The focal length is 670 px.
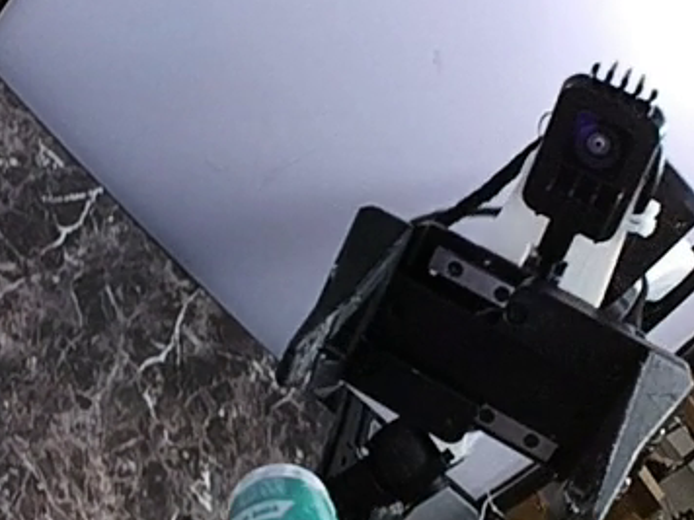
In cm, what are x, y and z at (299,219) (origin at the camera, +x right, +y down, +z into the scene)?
(-6.0, -5.1, 84.0)

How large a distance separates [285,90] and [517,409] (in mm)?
622

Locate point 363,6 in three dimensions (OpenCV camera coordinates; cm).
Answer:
(2.3, -29.5, 74.6)

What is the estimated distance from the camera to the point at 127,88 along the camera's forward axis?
82.1 cm

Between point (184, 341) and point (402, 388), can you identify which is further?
point (184, 341)

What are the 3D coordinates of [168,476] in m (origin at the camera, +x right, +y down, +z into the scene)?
(-0.153, 0.194, 0.557)

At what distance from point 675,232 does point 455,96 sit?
518 millimetres

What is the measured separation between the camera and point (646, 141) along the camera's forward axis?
0.189 m

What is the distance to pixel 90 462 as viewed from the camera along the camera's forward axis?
501 millimetres

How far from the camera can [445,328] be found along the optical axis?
0.247 meters

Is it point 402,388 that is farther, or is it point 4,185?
point 4,185

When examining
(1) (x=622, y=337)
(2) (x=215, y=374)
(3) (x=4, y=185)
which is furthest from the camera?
(2) (x=215, y=374)

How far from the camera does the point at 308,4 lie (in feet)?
2.474

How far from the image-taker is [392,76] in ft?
2.519

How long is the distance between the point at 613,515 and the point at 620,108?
3.906m

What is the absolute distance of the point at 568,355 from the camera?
0.739 feet

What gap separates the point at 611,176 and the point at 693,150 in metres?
0.644

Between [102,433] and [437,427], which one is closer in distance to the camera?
[437,427]

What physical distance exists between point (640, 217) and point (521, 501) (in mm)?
760

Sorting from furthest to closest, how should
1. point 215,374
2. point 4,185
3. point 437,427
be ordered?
point 215,374
point 4,185
point 437,427

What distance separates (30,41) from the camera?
821 mm

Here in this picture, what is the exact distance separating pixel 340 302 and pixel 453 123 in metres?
0.614

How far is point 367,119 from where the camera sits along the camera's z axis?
78.8 centimetres
